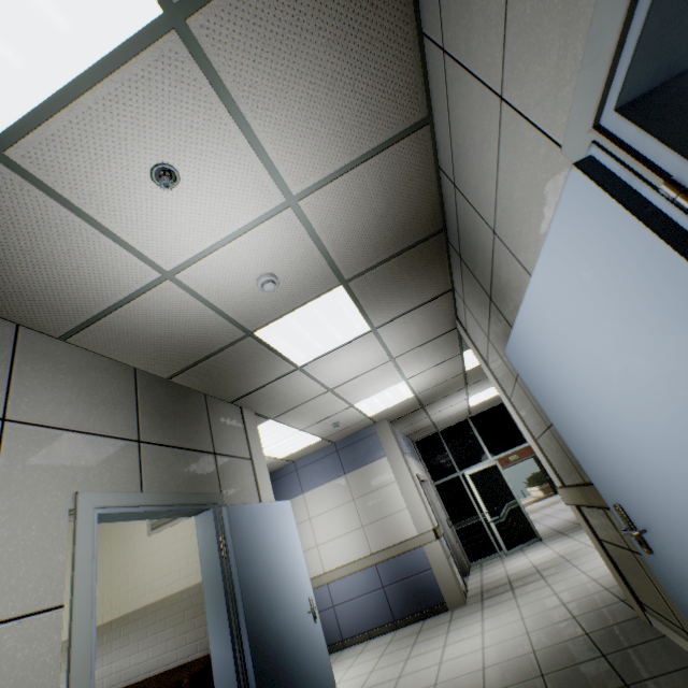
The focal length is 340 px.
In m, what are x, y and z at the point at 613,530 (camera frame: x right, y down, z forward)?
(2.10, 1.46, 2.68)

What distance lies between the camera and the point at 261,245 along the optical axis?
8.02ft

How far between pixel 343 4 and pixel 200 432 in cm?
344

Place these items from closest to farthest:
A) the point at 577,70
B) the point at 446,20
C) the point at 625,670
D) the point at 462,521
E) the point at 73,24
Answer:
the point at 577,70
the point at 73,24
the point at 446,20
the point at 625,670
the point at 462,521

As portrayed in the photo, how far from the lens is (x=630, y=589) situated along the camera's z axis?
117 inches

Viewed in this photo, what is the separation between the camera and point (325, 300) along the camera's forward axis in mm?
3209

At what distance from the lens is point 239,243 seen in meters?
2.37

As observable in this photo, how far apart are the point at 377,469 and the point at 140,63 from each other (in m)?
6.70

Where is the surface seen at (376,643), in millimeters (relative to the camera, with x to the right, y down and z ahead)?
(518, 4729, 5434)

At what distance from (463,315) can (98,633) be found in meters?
5.65

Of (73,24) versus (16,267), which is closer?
(73,24)

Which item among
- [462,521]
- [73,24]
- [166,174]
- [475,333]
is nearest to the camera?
[73,24]

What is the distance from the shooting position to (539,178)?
1399 mm

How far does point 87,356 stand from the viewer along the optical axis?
2.70m

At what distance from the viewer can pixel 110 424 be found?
2.60 metres

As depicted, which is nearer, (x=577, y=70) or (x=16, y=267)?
(x=577, y=70)

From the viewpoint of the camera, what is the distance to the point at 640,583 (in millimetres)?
2688

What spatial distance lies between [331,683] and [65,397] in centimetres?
346

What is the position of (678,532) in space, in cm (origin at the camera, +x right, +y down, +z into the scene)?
(129, 73, 133)

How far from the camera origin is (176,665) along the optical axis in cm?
358

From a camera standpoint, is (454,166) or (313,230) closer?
(454,166)

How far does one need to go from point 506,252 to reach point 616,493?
4.50 feet

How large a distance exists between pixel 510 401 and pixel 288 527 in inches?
112
